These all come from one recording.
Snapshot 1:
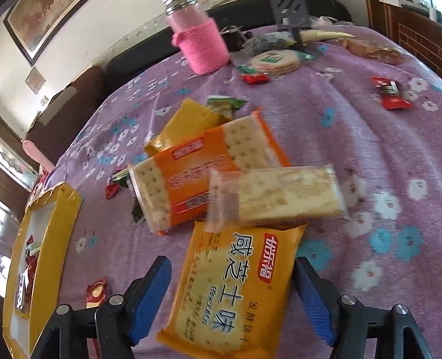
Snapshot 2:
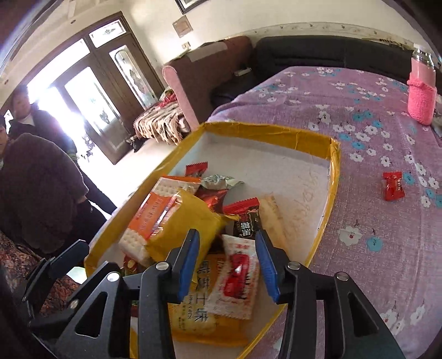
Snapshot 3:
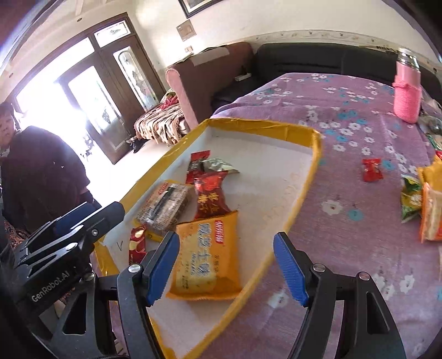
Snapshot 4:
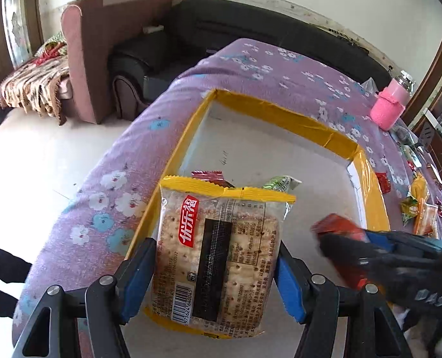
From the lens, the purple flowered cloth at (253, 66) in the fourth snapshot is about 383 mm away.
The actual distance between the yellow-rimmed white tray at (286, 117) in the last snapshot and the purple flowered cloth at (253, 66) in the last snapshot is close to 230 mm.
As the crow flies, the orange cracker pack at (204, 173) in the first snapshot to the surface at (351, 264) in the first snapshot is 117 mm.
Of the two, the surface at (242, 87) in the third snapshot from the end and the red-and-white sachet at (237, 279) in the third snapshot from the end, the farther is the surface at (242, 87) in the third snapshot from the end.
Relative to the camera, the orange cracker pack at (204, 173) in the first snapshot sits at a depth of 147 mm.
